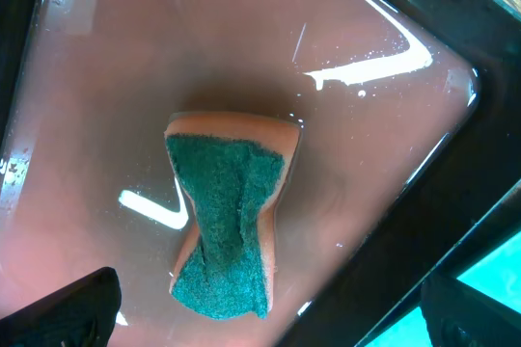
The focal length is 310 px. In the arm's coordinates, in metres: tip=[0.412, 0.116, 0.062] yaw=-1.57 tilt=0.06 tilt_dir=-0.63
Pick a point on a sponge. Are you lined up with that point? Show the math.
Sponge: at (231, 148)
Spot straight below the gripper: (267, 217)
Gap right in the image ~ -0.013 m
Gap up in the image ~ 0.032 m
Image right, in the arm's axes = (cos(yaw), sin(yaw)) = (cos(-1.57), sin(-1.57)) = (0.001, -1.000)
Image up, in the arm's axes = (-sin(yaw), cos(yaw)) = (1.000, 0.001)
Move = gap right * image right + gap up * image up = -0.013 * (0.001, -1.000) + 0.032 * (1.000, 0.001) = (0.032, 0.013) m
Target = tip + move = (0.412, 0.116) + (0.032, 0.013) = (0.444, 0.129) m
Length of the move = sqrt(0.032**2 + 0.013**2) = 0.035 m
Lined up (within 0.02 m)? 0.035 >= 0.02, so no
